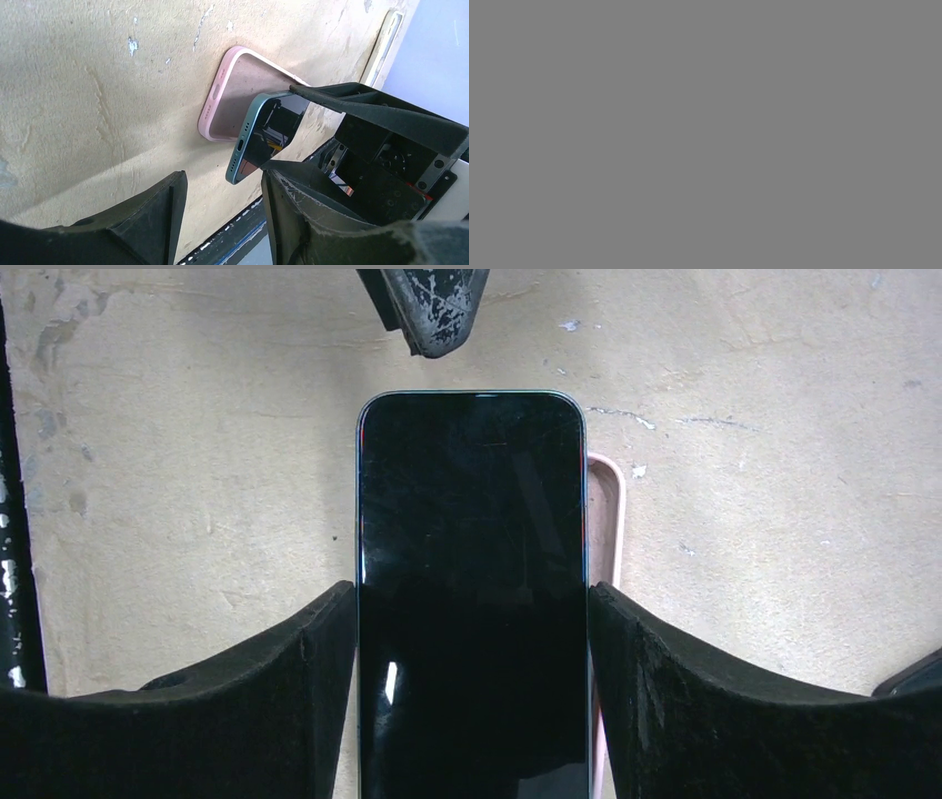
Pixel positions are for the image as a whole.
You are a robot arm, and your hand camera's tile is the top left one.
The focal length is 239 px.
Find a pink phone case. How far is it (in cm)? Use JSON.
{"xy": [232, 105], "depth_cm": 20.0}
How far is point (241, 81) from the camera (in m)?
0.194
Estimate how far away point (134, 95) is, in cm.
13.4
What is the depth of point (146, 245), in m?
0.083
